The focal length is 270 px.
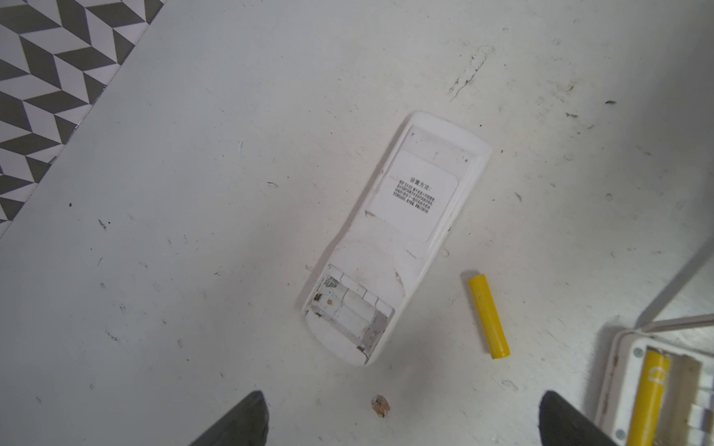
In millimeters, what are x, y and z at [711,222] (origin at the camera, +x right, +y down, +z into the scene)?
(175, -2, 113)

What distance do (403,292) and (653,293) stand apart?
126 mm

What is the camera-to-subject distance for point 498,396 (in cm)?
13.3

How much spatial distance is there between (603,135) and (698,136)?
0.043m

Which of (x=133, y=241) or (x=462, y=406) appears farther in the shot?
(x=133, y=241)

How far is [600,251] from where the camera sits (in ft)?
0.421

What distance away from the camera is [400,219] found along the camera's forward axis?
0.158m

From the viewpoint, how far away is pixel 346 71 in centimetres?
21.2

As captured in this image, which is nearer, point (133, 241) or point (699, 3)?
point (699, 3)

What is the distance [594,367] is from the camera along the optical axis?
0.119m

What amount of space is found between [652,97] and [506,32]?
0.293 ft

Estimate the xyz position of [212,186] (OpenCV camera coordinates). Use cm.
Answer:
(-11.1, -2.5, 23.7)

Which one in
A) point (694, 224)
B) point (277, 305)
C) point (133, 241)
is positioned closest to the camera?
point (694, 224)

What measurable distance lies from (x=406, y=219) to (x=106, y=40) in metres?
0.357

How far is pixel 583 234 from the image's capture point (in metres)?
0.133

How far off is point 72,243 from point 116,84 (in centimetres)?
14.6

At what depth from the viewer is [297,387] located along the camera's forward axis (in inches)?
6.97

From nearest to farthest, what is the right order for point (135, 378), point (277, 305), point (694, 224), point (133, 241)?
1. point (694, 224)
2. point (277, 305)
3. point (135, 378)
4. point (133, 241)

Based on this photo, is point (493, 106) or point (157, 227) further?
point (157, 227)

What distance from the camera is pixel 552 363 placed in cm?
12.7

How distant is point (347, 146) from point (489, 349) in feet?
0.496

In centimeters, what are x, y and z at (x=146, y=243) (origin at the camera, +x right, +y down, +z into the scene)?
(-17.0, 1.8, 25.1)

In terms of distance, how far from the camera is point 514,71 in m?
0.165
